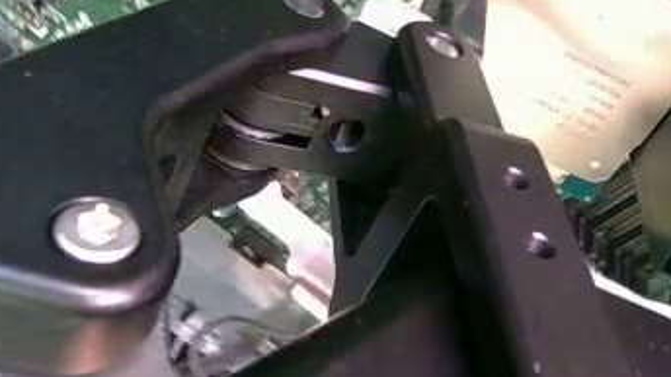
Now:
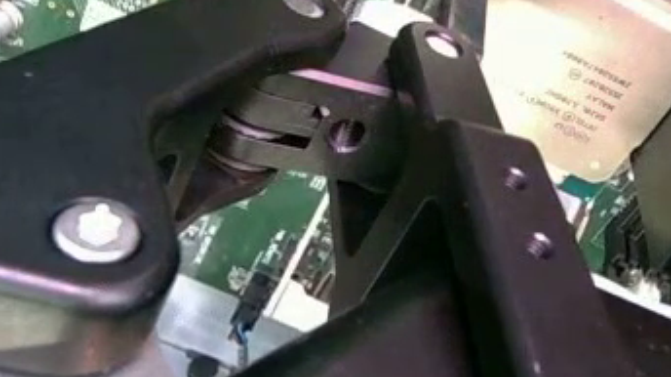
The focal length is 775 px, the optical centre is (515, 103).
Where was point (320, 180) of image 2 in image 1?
hidden
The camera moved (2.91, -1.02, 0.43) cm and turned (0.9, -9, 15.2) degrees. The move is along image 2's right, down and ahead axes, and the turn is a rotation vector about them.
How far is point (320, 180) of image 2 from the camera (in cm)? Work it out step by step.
Same point in image 1: hidden, so can't triangulate
Depth by eye ≈ 21.3 cm
